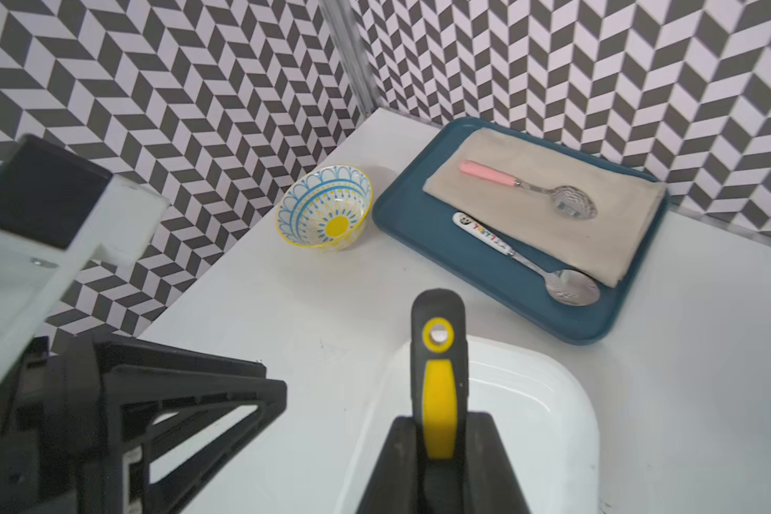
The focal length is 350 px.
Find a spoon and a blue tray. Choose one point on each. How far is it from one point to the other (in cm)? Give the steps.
Spoon: at (570, 200), depth ~ 40.9 cm
Blue tray: at (410, 213), depth ~ 46.4 cm
Gap in the image plane ~ 18.6 cm
Depth gap = 46.4 - 40.9 = 5.5 cm
Total distance = sqrt(gap in the image plane**2 + depth gap**2) = sqrt(18.6**2 + 5.5**2) = 19.4 cm
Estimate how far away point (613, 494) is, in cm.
26.8
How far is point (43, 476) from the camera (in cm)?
11.5
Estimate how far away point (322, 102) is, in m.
0.596
